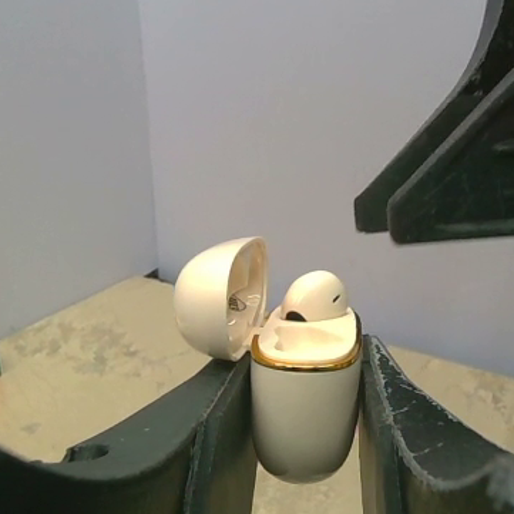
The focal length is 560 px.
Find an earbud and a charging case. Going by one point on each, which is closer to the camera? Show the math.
Earbud: at (318, 298), depth: about 13.2 cm
Charging case: at (305, 363), depth: about 10.4 cm
Comparison: 10.4 < 13.2
Closer: charging case
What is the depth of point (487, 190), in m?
0.154
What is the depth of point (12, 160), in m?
0.670
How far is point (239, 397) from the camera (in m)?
0.104
